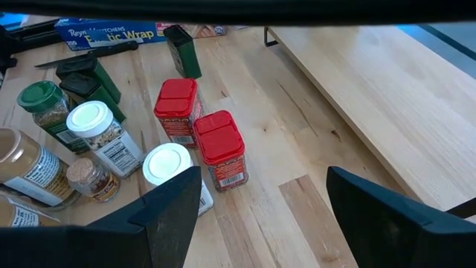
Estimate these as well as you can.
Q: Turning the picture a quarter turn clockwise, is the red-lidded jar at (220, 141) then below or above the lid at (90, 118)?
A: below
Q: Spin the picture a full turn in its own plane. Which side of the red-lidded jar is the lid on then, right or left?
A: left
